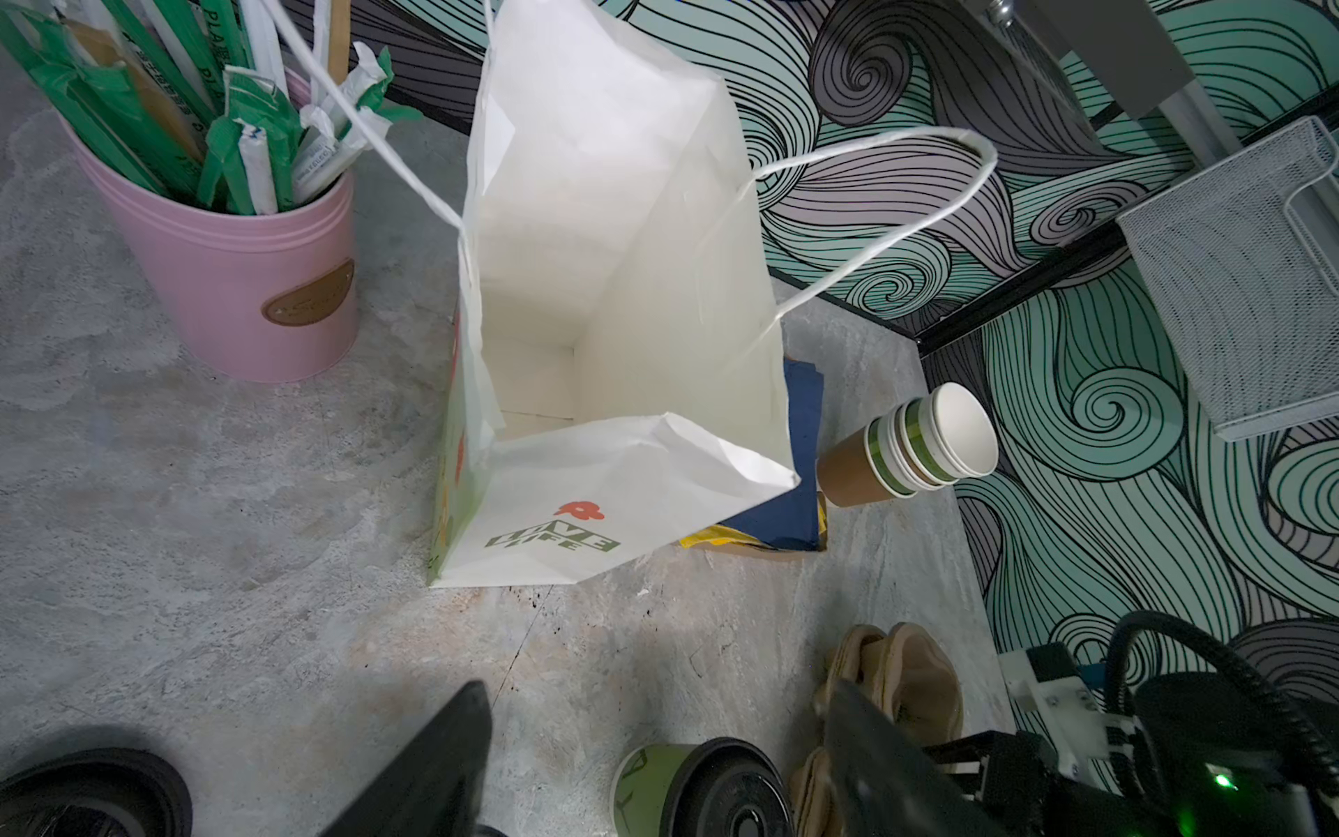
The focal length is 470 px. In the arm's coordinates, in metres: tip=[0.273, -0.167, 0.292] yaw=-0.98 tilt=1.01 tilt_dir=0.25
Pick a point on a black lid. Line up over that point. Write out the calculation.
Black lid: pixel (727, 792)
Where the gripper would land: (454, 688)
Offset right in the picture ≈ 0.136 m
Offset up in the picture ≈ -0.049 m
Picture right, in the arm's axes = (cos(yaw), sin(yaw)) = (cos(-0.98), sin(-0.98)) = (0.557, -0.830)
Picture up, in the arm's axes = (-sin(yaw), cos(yaw)) = (0.830, 0.557)
Move = offset right × picture right + offset up × picture up = 0.136 × (0.557, -0.830) + (-0.049) × (0.830, 0.557) = (0.035, -0.140) m
Target = tip + move = (0.273, -0.167) + (0.035, -0.140) = (0.308, -0.307) m
Distance to move = √(0.035² + (-0.140)²) = 0.144 m
Lined up already (within 0.02 m)? 0.144 ≥ 0.02, so no
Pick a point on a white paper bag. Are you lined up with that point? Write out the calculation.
White paper bag: pixel (616, 437)
Where the gripper would land: (454, 688)
Offset right in the picture ≈ 0.005 m
Offset up in the picture ≈ 0.071 m
Picture right, in the arm's axes = (cos(yaw), sin(yaw)) = (cos(-0.98), sin(-0.98)) = (0.557, -0.830)
Picture up, in the arm's axes = (-sin(yaw), cos(yaw)) = (0.830, 0.557)
Move = offset right × picture right + offset up × picture up = 0.005 × (0.557, -0.830) + 0.071 × (0.830, 0.557) = (0.062, 0.035) m
Target = tip + move = (0.273, -0.167) + (0.062, 0.035) = (0.335, -0.132) m
Distance to move = √(0.062² + 0.035²) = 0.071 m
Lined up (within 0.02 m)? 0.071 ≥ 0.02, so no
